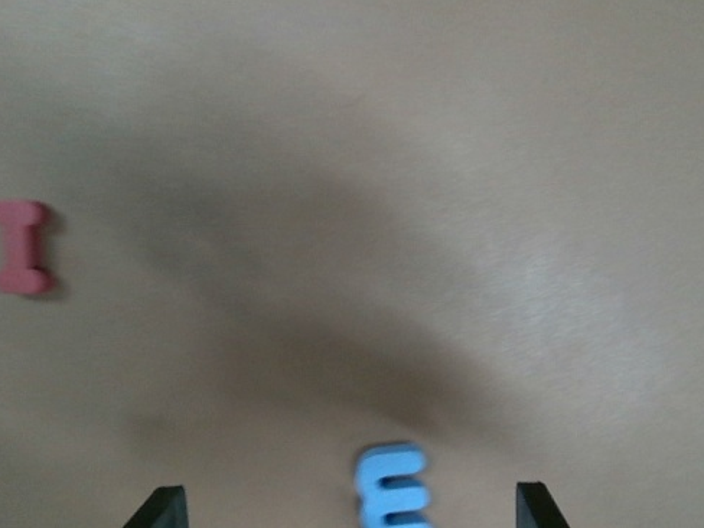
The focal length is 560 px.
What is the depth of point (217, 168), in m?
0.19
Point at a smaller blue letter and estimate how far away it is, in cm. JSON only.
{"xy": [391, 495], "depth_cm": 19.9}
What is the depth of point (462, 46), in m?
0.19
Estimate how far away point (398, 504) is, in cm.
19.9
